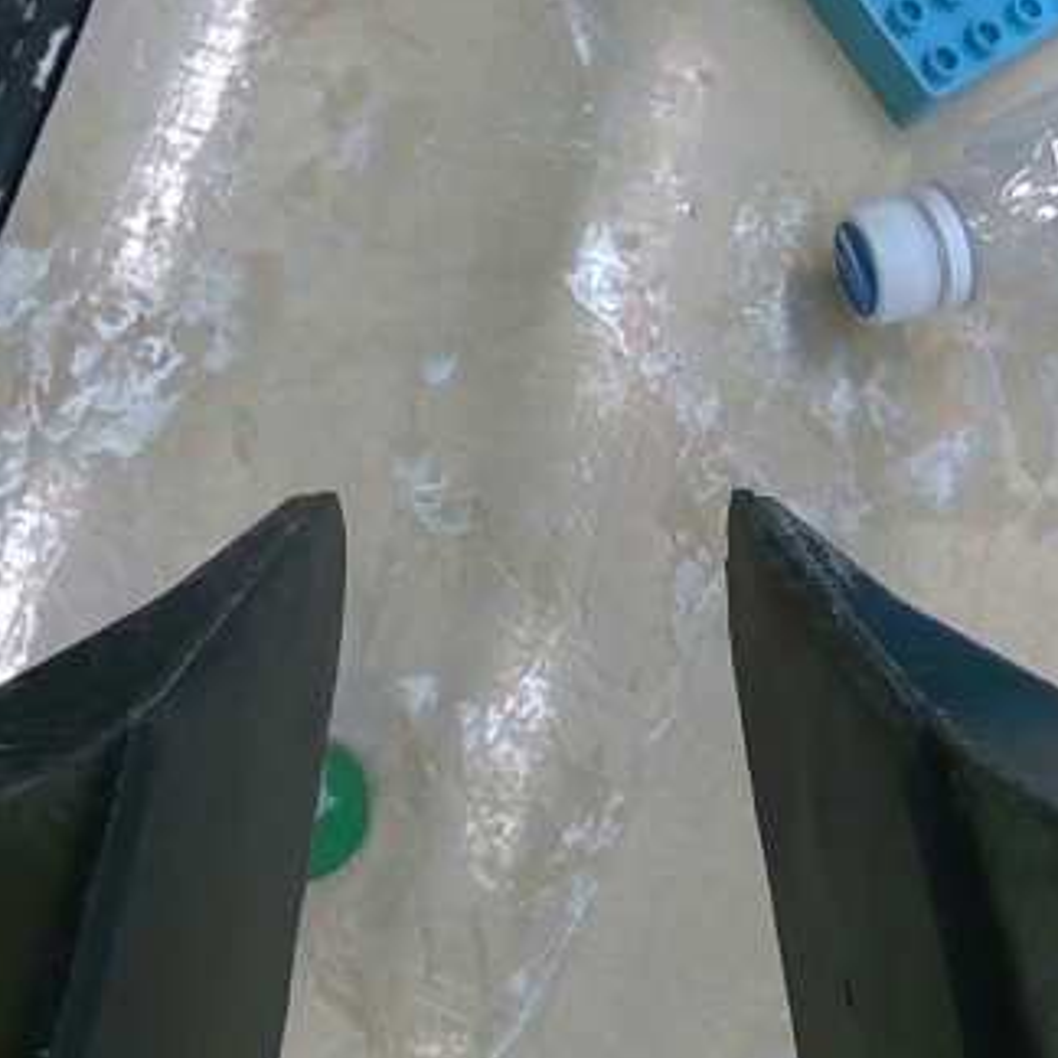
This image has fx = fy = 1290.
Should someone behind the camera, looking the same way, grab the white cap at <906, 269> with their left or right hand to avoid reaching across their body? right
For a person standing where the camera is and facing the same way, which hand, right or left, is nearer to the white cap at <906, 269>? right
